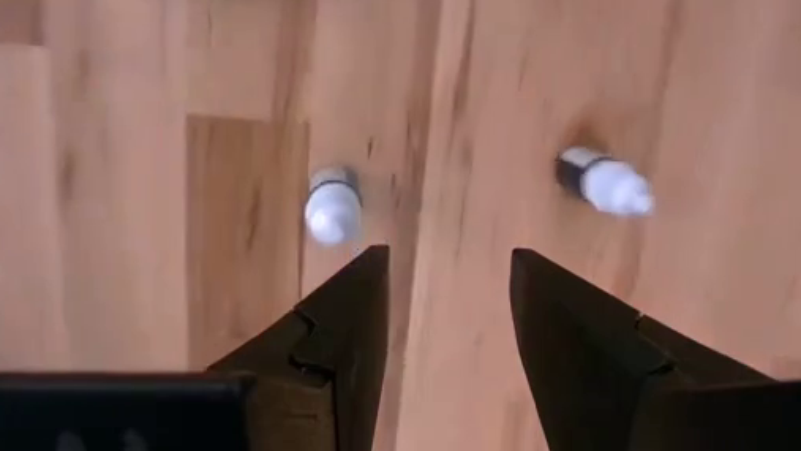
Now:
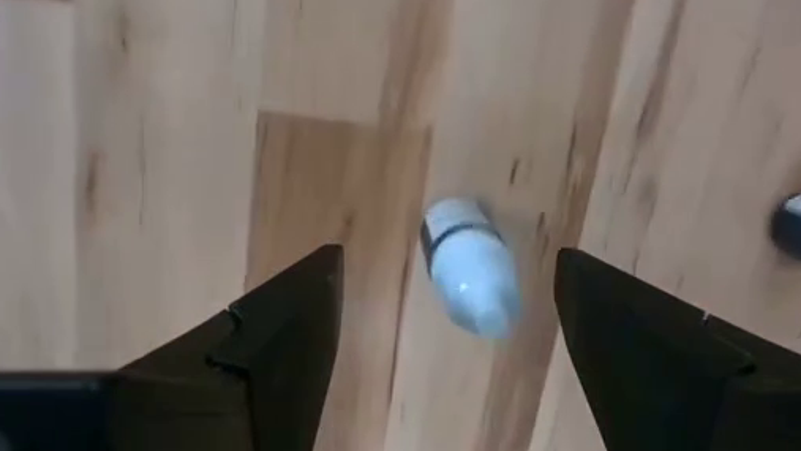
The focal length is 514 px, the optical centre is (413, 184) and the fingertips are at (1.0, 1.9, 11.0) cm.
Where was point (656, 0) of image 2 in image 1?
[454, 24]
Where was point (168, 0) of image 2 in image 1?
[115, 42]
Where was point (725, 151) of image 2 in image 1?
[516, 122]
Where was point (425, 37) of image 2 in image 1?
[298, 57]
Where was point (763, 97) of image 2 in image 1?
[536, 83]
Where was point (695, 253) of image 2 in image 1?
[505, 198]
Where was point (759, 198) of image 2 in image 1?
[543, 153]
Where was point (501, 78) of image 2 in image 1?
[354, 83]
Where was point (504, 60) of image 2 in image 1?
[355, 71]
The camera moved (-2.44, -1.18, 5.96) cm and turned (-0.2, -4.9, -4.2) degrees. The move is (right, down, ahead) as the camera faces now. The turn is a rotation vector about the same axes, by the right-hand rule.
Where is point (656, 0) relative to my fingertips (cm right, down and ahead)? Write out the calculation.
In image 1: (454, 24)
Lens distortion: small
Corrected for the turn = (454, 24) rotated by (0.2, 4.9, 4.2) degrees = (511, 25)
Disparity in x = 511 - 656 = -145 px
Pixels from centre = 511 - 413 = 98 px
Depth = (focal length * move right - pixels from centre * move ahead) / disparity = (514 * (-2.44) - 98 * 5.96) / (-145) = (-1254.16 - 584.08) / (-145) = -1838.24 / (-145) = 12.7 cm
Right of the camera = (x - centre x) * depth / focal length = (656 - 413) * 12.7 / 514 = 6.0 cm
Down from the camera = (y - centre y) * depth / focal length = (0 - 184) * 12.7 / 514 = -4.5 cm
From the fingertips = (right, down, depth) - fingertips = (6.0, -4.5, 12.7) - (1.0, 1.9, 11.0) = (5.0, -6.4, 1.7) cm
Would closing now pinch that exact spot? no
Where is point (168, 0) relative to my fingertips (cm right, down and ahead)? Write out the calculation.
In image 1: (115, 42)
Lens distortion: small
Corrected for the turn = (115, 42) rotated by (0.2, 4.9, 4.2) degrees = (181, 27)
Disparity in y = 27 - 0 = 27 px
Pixels from centre = 27 - 184 = -157 px
Depth = (focal length * move down - pixels from centre * move ahead) / disparity = (514 * (-1.18) - (-157) * 5.96) / 27 = (-606.52 - (-935.72)) / 27 = 329.2 / 27 = 12.2 cm
Right of the camera = (x - centre x) * depth / focal length = (168 - 413) * 12.2 / 514 = -5.8 cm
Down from the camera = (y - centre y) * depth / focal length = (0 - 184) * 12.2 / 514 = -4.4 cm
From the fingertips = (right, down, depth) - fingertips = (-5.8, -4.4, 12.2) - (1.0, 1.9, 11.0) = (-6.8, -6.3, 1.2) cm
Would closing now pinch that exact spot? no
